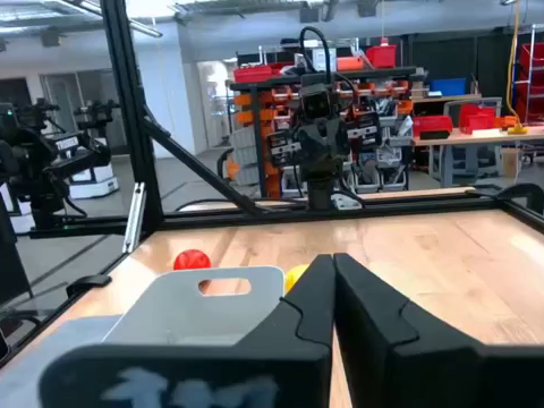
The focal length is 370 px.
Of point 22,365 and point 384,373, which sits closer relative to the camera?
point 384,373

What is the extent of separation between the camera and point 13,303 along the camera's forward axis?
2.177 metres

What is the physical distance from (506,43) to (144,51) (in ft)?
13.841

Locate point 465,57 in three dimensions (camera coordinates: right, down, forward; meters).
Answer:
(1.955, -1.484, 3.565)

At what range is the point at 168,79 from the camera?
4.887 metres

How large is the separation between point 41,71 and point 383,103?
14.303ft

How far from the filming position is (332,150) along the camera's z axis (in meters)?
0.567

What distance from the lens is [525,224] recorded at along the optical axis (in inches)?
24.71

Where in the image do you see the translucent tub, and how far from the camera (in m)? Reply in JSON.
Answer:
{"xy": [203, 300], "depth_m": 0.402}

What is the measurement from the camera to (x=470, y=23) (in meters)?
3.810

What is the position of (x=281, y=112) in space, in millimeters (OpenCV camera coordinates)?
(68, -599, 2409)

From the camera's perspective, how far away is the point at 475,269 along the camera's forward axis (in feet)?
1.630

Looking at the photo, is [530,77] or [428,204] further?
[530,77]

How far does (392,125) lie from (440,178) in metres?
0.933

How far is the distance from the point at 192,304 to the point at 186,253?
0.508 feet

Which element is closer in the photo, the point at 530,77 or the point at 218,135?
the point at 530,77

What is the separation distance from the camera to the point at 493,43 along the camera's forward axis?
349.8 centimetres

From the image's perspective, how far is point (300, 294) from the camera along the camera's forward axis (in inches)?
3.01
